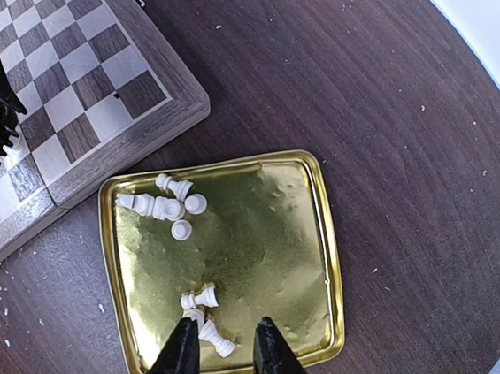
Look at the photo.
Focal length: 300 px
end effector to the pawn at <205, 299> axial:
90 mm
the pawn at <205, 299> lateral position vs fingertips:
left 14 mm
TCP line-up move for the board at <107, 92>:
left 92 mm / up 54 mm
lateral correction for the gold tray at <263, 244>:
right
gripper advance needed to reach the gold tray:
124 mm
the board along-axis offset from the jaw tips:
162 mm
